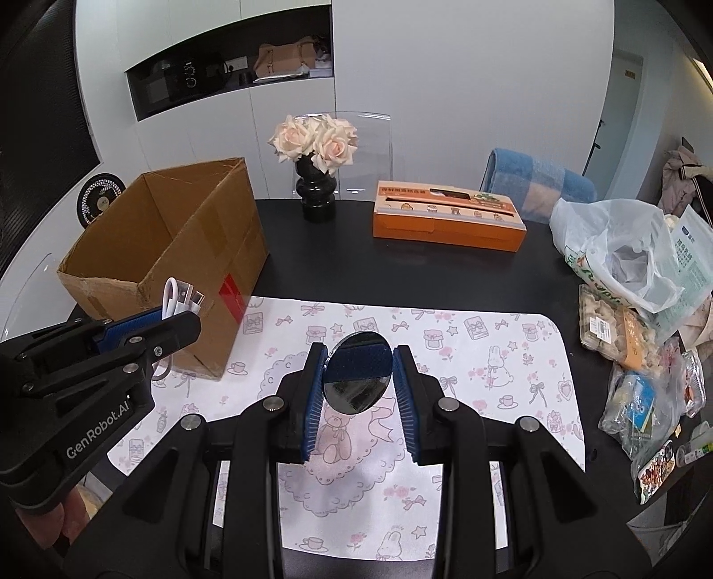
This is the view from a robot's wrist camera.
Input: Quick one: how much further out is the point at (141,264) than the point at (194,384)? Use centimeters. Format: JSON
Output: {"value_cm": 8.9}
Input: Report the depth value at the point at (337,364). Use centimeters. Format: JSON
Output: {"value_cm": 12.0}
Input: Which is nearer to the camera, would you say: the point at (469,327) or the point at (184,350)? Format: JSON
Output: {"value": "point at (184,350)"}
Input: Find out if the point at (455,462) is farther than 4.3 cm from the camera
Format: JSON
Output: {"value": true}
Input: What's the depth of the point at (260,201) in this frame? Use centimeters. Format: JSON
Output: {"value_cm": 70.9}
